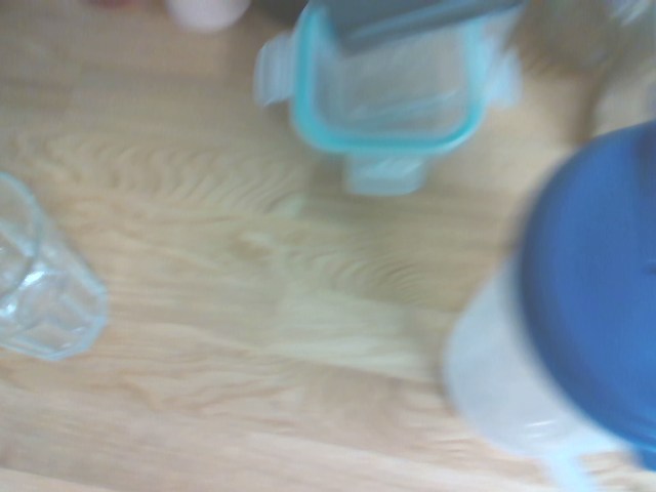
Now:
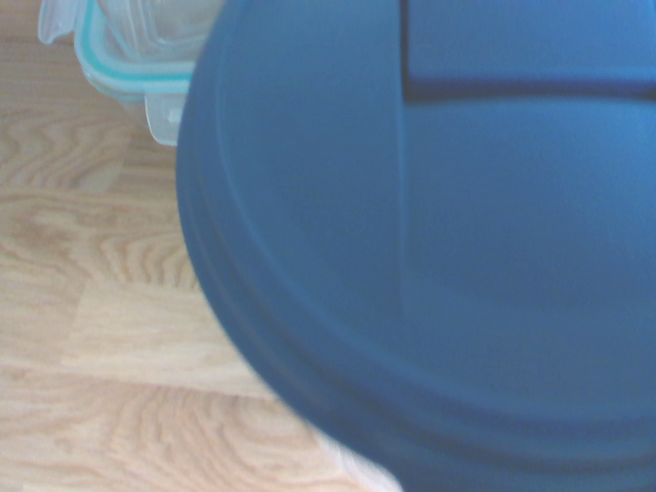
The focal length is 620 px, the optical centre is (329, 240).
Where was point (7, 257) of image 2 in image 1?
[223, 264]
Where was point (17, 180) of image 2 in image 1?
[225, 204]
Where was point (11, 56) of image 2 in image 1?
[210, 100]
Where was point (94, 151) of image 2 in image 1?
[281, 184]
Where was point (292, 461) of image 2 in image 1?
[437, 427]
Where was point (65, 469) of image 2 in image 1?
[277, 422]
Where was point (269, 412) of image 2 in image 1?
[419, 392]
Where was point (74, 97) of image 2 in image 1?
[263, 139]
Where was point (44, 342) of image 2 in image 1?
[256, 330]
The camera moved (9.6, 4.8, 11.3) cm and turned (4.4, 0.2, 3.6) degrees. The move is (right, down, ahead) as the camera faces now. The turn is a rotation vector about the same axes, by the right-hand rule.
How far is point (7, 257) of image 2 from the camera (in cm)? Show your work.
Match in image 1: (223, 264)
Lens distortion: small
Without the rotation = (223, 264) rotated by (-4.4, -0.2, -3.6) degrees = (223, 319)
Disparity in x = 223 - 7 = 216 px
Pixels from centre = 223 - 329 = -106 px
Depth = (focal length * move right - pixels from centre * move ahead) / disparity = (620 * 9.6 - (-106) * 11.3) / 216 = (5952 - (-1197.8)) / 216 = 7149.8 / 216 = 33.1 cm
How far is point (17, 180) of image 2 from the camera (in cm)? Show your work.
Match in image 1: (225, 204)
Lens distortion: small
Without the rotation = (225, 204) rotated by (-4.4, -0.2, -3.6) degrees = (222, 258)
Disparity in x = 222 - 17 = 205 px
Pixels from centre = 222 - 329 = -107 px
Depth = (focal length * move right - pixels from centre * move ahead) / disparity = (620 * 9.6 - (-107) * 11.3) / 205 = (5952 - (-1209.1)) / 205 = 7161.1 / 205 = 34.9 cm
